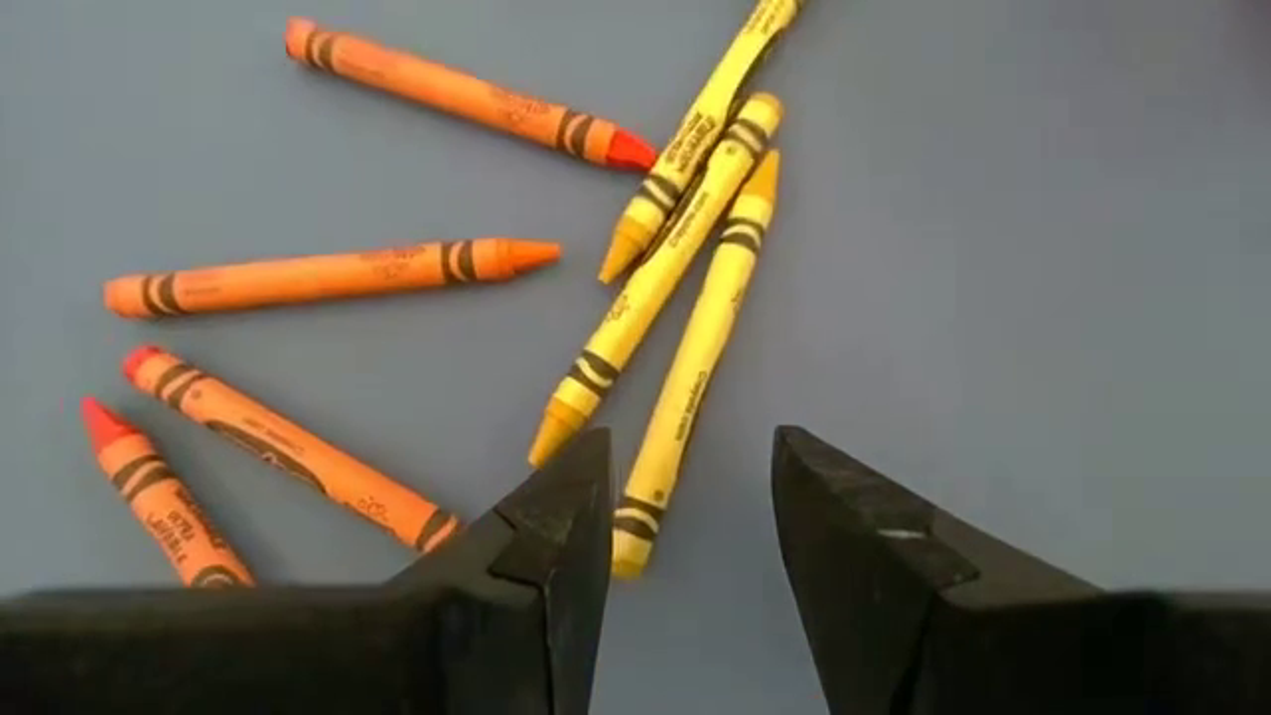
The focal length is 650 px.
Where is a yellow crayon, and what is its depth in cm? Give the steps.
Pixel: (610, 346)
Edges: (534, 463), (774, 98)
Apparent span = √((774 - 534)² + (463 - 98)²) = 437 px
Real span ≈ 9.2 cm
Depth = focal length × real span / apparent span = 650 × 9.2 / 437 = 13.7 cm
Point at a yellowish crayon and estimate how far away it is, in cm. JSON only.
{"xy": [656, 473], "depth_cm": 11.9}
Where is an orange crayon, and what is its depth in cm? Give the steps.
Pixel: (342, 52)
Edges: (286, 34), (654, 160)
Apparent span = √((654 - 286)² + (160 - 34)²) = 389 px
Real span ≈ 8.9 cm
Depth = focal length × real span / apparent span = 650 × 8.9 / 389 = 14.9 cm
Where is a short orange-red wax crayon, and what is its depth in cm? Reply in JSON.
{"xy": [209, 567], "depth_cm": 11.7}
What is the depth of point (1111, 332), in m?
0.132
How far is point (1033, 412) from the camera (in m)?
0.128
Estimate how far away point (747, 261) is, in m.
0.131
